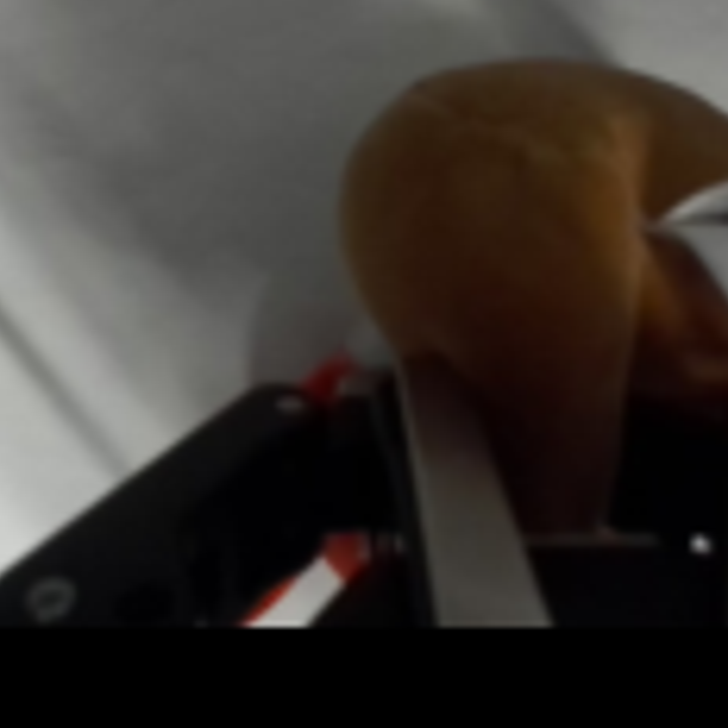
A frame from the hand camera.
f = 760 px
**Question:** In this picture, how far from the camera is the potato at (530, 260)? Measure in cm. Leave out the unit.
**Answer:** 11.3

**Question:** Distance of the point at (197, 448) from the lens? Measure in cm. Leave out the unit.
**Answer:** 10.6

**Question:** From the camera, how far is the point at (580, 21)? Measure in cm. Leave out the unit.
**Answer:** 16.5

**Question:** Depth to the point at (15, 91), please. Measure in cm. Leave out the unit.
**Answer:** 16.2

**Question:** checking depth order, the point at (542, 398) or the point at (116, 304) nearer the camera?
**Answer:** point at (542, 398)

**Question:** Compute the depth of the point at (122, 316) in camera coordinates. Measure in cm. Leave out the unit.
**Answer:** 18.5

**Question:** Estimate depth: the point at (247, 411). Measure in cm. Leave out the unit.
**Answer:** 11.3

